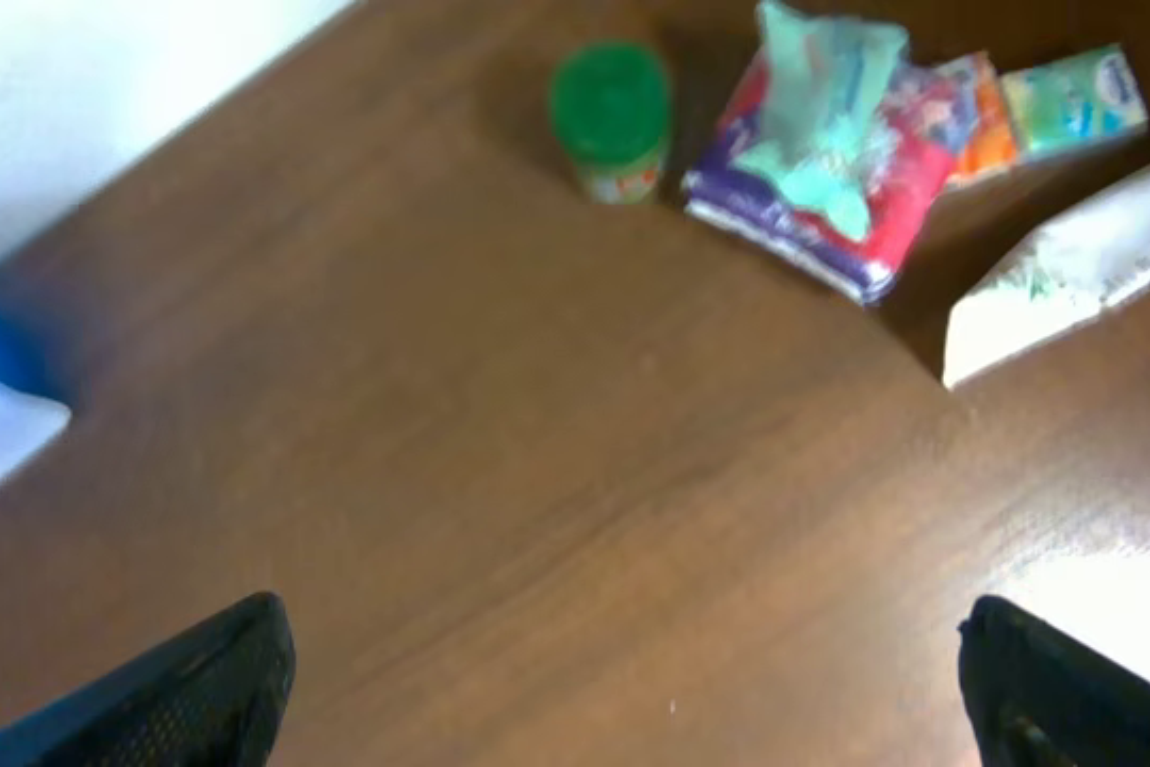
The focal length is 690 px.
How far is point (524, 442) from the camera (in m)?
0.455
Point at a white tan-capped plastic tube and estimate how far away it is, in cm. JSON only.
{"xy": [1099, 254], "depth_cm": 40.6}
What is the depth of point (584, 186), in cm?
47.6
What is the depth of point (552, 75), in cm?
49.1
